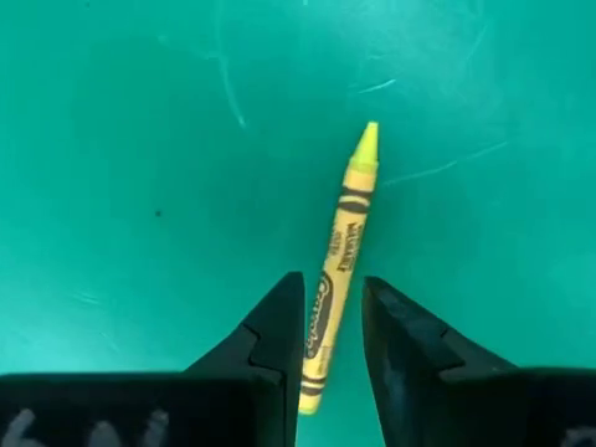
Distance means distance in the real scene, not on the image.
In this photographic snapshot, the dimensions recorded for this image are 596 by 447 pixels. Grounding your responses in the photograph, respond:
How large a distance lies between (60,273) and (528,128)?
0.466 ft

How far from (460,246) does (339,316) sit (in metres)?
0.040

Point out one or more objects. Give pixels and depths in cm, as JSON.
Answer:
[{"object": "lone yellow crayon", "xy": [340, 250], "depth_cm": 11.4}]

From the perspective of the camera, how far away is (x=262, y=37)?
0.104 m

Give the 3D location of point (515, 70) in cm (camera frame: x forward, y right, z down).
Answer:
(10.5, 5.6, -4.0)

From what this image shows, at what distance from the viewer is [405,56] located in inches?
4.11

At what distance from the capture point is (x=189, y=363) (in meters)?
0.128

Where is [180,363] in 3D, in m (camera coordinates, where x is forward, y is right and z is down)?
(0.128, -0.038, 0.045)

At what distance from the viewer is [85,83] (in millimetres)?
108

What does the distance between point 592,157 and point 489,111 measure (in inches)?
1.23

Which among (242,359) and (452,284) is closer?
(242,359)

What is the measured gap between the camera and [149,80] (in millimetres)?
107

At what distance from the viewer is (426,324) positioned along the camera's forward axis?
7.7 cm

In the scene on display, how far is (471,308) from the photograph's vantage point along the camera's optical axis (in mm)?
120

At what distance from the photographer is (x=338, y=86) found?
10.6 centimetres

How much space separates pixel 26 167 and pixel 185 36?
60mm

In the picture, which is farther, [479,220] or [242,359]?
[479,220]
